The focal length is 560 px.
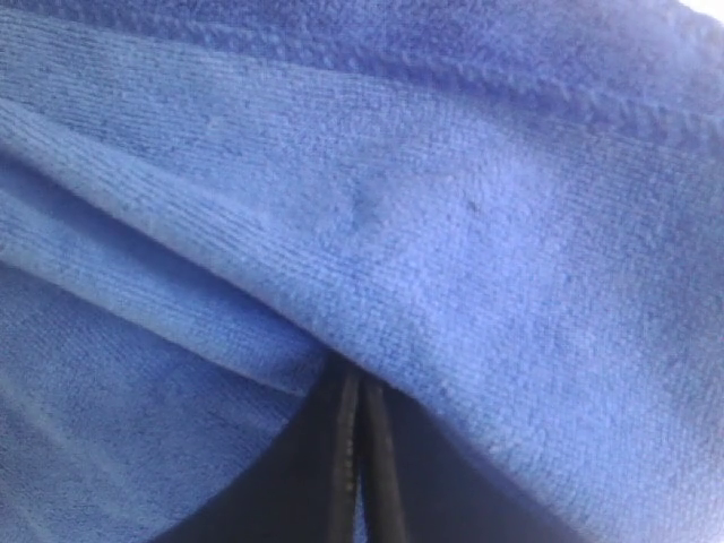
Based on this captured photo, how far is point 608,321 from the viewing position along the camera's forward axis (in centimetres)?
10.1

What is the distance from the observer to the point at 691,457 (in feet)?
0.333

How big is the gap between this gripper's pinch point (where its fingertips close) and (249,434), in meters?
0.026

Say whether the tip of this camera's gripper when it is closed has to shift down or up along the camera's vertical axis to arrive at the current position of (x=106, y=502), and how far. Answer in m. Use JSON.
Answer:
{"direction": "down", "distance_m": 0.030}

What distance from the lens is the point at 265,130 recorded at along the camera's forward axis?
0.343 ft

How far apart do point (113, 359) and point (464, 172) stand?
8.6 cm

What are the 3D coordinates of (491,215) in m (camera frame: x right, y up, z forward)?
(0.023, 0.006, 0.100)

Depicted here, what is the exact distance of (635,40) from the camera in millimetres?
94

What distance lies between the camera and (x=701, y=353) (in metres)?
0.100

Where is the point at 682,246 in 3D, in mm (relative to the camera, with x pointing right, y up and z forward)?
(57, 0, 99)

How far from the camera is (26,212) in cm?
11.0

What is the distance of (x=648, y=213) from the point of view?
0.099 meters

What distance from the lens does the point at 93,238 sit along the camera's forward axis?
0.111 metres

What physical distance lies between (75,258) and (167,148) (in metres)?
0.029

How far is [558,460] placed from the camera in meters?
0.100

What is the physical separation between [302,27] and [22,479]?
12.5 cm

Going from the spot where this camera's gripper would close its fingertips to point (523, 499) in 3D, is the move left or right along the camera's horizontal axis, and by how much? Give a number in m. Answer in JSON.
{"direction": "right", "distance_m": 0.030}

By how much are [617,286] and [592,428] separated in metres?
0.026

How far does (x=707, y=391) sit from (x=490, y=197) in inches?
2.05

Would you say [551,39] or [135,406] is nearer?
[551,39]

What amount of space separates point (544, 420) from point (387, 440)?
0.110 feet

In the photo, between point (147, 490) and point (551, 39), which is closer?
point (551, 39)

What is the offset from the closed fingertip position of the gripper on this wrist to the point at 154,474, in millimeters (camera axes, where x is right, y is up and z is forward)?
(-47, -21, 11)

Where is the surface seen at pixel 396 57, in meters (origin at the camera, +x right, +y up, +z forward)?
(0.006, 0.035, 0.101)
